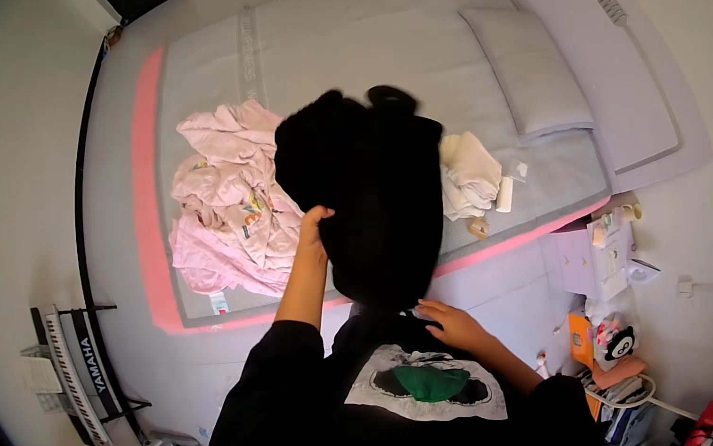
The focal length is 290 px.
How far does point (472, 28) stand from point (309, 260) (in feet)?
4.120

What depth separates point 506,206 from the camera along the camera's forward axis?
0.944 meters

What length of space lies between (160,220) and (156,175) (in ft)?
0.673

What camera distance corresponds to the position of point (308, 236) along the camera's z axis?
0.450 metres

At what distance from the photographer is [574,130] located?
0.977 metres

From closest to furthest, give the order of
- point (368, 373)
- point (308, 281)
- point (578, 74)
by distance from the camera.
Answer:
point (368, 373), point (308, 281), point (578, 74)

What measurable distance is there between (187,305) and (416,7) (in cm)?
166.2

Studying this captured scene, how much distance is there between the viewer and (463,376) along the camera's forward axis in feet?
0.951

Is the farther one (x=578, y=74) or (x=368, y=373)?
(x=578, y=74)

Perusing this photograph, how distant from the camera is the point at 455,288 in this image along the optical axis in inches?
56.75

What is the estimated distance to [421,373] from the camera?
0.308 m

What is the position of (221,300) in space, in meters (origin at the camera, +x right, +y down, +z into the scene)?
(-0.517, 0.304, 0.996)

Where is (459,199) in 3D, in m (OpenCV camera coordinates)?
(0.322, -0.070, 0.865)

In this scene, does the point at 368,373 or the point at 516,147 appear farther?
the point at 516,147

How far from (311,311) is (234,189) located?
25.51 inches

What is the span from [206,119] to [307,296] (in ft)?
2.985

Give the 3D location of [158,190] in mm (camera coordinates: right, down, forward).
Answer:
(-866, -119, 1036)

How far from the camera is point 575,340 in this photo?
129.2 cm

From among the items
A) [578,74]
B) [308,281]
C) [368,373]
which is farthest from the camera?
[578,74]

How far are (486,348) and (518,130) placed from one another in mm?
887

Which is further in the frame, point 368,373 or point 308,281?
point 308,281

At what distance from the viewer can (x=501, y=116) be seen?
97.3cm

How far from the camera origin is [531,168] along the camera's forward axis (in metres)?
0.971
